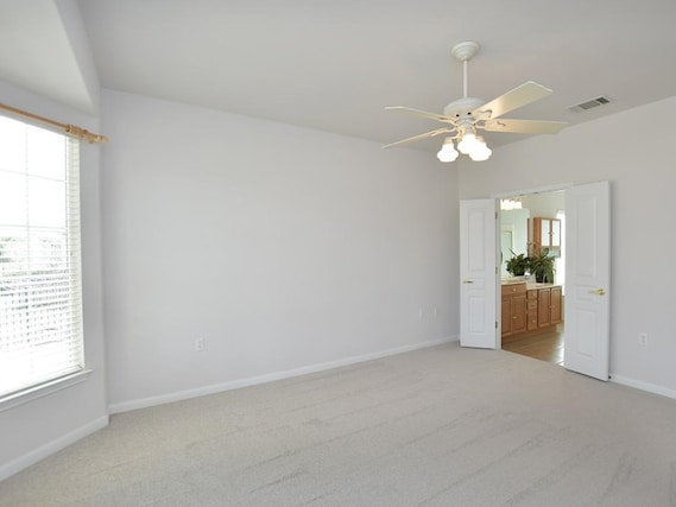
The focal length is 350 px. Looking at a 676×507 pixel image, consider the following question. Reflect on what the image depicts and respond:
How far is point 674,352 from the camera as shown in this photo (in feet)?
10.1

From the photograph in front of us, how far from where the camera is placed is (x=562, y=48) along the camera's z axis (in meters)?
2.30

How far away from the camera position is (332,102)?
10.6 feet

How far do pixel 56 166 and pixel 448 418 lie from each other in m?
3.52

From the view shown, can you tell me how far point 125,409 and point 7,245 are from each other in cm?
161

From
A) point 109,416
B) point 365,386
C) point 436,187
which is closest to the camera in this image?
point 109,416

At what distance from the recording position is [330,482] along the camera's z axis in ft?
6.84

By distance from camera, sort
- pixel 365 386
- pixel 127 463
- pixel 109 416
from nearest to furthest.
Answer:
pixel 127 463
pixel 109 416
pixel 365 386

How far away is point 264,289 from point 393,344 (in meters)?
1.95

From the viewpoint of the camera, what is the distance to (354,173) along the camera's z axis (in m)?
4.27

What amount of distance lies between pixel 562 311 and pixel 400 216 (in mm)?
3871

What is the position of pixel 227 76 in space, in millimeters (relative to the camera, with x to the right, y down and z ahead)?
(-870, -1405, 2794)

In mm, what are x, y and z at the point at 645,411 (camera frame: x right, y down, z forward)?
(2596, 1331, 2820)

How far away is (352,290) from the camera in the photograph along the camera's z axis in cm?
428

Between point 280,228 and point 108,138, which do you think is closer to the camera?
point 108,138

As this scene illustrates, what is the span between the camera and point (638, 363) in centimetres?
332

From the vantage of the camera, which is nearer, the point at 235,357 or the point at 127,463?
the point at 127,463

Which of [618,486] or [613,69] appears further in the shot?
[613,69]

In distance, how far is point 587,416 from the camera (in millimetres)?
2763

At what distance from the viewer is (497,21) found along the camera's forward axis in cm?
204

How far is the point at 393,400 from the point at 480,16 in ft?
9.81

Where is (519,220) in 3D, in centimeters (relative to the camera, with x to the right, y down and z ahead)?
(357, -65, 666)

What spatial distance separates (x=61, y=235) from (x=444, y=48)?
3020mm
